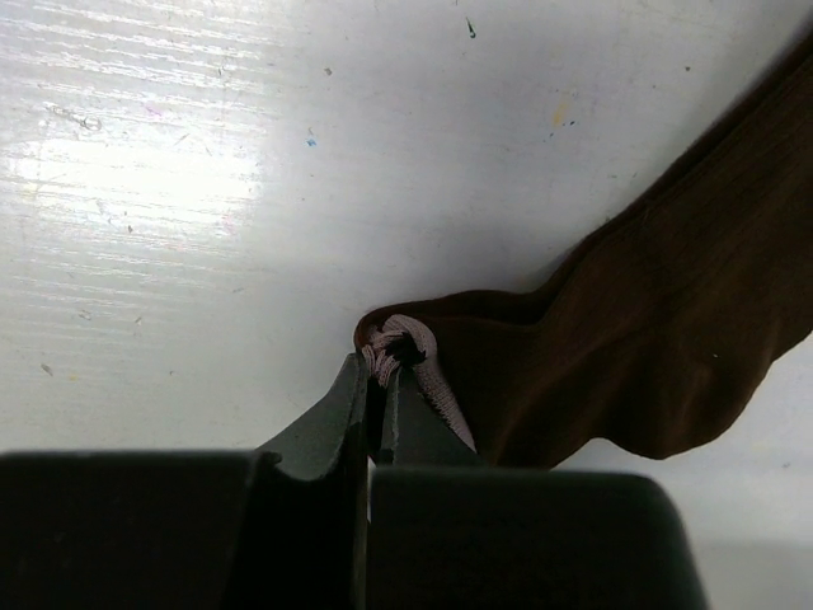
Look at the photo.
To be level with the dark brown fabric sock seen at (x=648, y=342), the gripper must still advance 0.015 meters.
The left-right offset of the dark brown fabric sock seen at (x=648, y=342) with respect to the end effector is 0.087 meters to the right.
